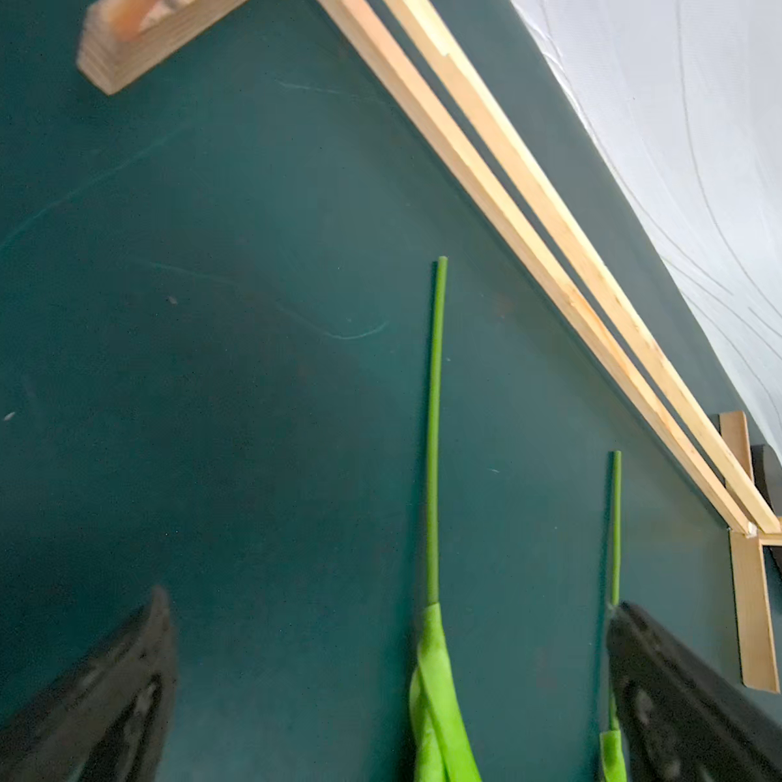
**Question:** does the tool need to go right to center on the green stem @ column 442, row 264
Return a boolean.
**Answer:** True

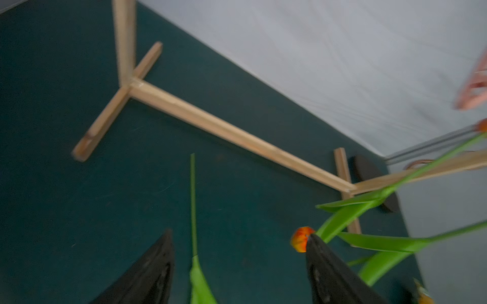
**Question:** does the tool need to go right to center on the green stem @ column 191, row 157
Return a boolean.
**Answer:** False

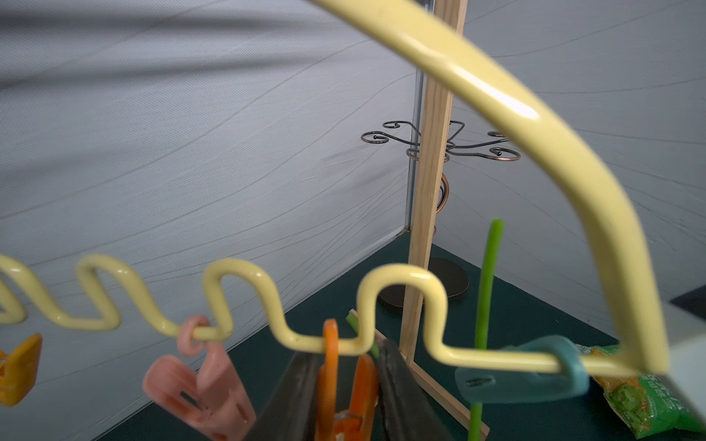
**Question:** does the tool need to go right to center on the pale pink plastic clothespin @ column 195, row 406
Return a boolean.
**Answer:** False

